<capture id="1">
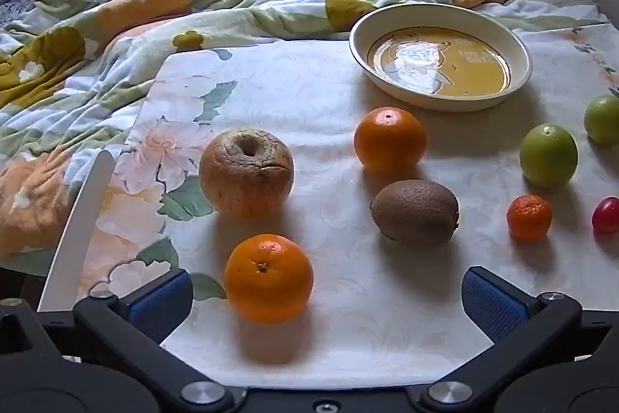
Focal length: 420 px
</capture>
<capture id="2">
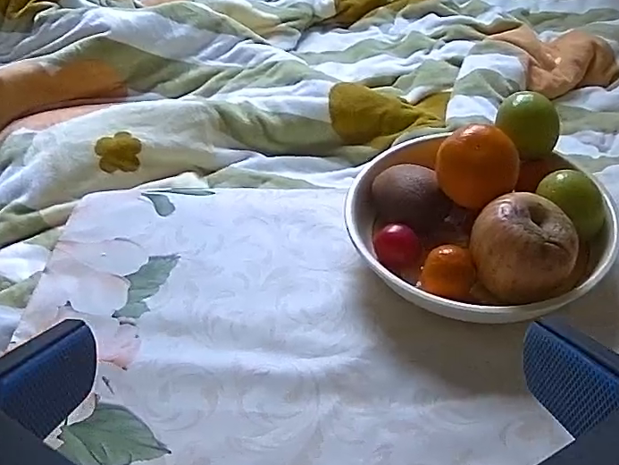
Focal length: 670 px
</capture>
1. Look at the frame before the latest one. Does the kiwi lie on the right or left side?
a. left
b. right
b. right
